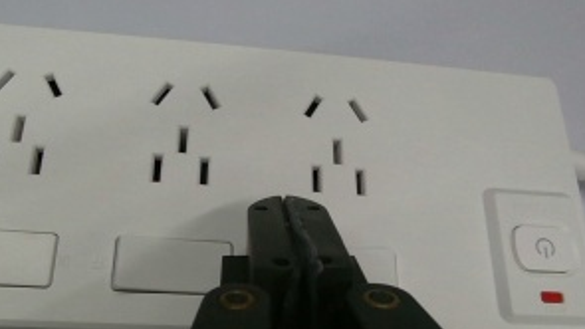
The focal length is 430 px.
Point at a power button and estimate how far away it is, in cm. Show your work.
Position in the image: (544, 244)
Edges: (546, 226), (546, 272)
Apparent size = 272 − 226 = 46 px
True size ≈ 1.3 cm
Depth = focal length × true size ÷ apparent size = 430 × 1.3 ÷ 46 = 12.2 cm
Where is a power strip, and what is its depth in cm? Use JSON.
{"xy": [60, 157], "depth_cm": 11.5}
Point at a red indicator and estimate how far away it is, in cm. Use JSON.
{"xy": [550, 296], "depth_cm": 11.6}
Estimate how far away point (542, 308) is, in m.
0.115
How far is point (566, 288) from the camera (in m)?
0.118
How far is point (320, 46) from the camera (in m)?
0.165
